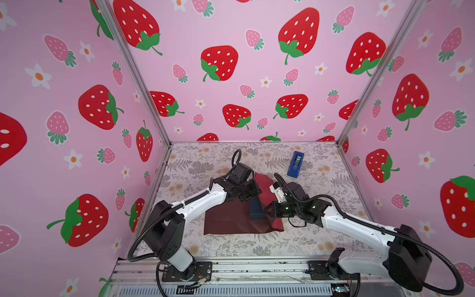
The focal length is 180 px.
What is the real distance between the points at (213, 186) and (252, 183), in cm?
21.5
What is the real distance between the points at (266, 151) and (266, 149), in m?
0.02
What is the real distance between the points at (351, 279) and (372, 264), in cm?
28.7
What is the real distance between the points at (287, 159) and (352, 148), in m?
0.45
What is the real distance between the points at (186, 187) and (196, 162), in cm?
18.4
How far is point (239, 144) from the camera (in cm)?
122.9
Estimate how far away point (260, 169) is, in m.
1.10
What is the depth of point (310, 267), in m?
0.76
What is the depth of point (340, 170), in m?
1.10
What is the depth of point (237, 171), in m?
0.68
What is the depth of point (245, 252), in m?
0.81
